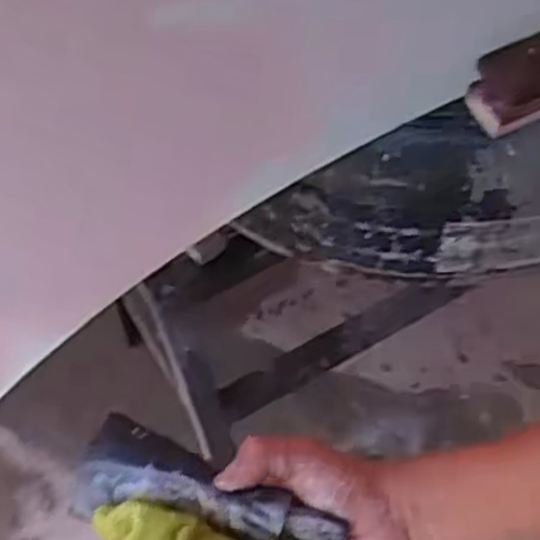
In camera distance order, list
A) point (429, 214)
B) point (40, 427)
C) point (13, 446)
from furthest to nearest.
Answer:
point (40, 427) → point (13, 446) → point (429, 214)

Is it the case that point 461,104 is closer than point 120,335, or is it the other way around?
point 461,104

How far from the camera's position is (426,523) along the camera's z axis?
0.470m

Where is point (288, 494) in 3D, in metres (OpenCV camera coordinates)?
(0.011, 0.128, 0.473)

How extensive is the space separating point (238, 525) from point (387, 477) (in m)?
0.089

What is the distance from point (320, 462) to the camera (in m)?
0.469

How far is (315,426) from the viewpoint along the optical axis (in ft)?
4.822

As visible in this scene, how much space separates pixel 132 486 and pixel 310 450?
9.9 cm

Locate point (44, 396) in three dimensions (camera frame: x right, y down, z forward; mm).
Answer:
(-441, 249, 1672)

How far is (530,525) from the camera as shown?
1.535ft

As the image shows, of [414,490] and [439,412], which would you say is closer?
[414,490]

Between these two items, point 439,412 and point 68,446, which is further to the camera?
point 68,446

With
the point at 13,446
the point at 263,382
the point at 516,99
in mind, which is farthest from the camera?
the point at 13,446

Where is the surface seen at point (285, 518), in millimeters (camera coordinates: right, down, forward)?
(8, 136, 454)

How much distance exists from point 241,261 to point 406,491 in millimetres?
583

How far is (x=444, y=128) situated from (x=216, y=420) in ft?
1.898

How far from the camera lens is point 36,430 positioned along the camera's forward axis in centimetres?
170.3

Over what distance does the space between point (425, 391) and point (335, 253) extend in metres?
0.777

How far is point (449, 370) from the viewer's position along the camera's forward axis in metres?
1.576

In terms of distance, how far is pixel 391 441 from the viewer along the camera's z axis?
1505mm

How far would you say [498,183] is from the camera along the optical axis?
2.527ft

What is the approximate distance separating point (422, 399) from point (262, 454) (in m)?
1.164

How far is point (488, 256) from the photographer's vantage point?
33.34 inches
